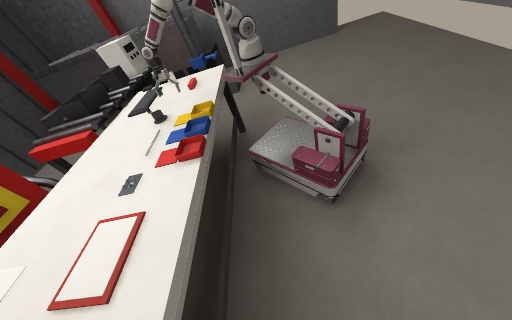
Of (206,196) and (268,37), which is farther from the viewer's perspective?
(268,37)

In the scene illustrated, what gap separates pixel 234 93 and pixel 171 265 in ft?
9.509

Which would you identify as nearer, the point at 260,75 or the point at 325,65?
the point at 260,75

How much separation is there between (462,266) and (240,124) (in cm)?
197.7

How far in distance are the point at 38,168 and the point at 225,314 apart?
412.3 centimetres

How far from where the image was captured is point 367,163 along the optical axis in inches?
60.31

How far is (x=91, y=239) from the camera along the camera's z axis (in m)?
0.740

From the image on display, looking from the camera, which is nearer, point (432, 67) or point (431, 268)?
point (431, 268)

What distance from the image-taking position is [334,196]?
1.273 m

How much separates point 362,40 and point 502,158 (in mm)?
2706

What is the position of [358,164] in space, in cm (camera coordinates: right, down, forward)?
(76.8, 3.4, 145.9)

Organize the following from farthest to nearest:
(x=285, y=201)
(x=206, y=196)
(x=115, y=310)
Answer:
(x=206, y=196) > (x=285, y=201) > (x=115, y=310)

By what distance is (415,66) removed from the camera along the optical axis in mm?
2251

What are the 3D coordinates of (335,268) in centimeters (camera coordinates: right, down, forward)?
(45.4, 61.9, 111.1)

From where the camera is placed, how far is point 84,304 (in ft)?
1.879

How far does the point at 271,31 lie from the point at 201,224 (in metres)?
3.708

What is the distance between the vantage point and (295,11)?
137.32 inches

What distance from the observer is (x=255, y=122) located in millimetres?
2381

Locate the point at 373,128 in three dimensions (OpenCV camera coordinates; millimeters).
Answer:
(1069, -286, 1770)

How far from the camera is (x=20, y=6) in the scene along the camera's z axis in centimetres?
330.5

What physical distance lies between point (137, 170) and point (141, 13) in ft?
12.616

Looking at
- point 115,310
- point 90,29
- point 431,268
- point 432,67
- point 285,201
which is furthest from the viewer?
point 90,29

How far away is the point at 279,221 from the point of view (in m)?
1.403
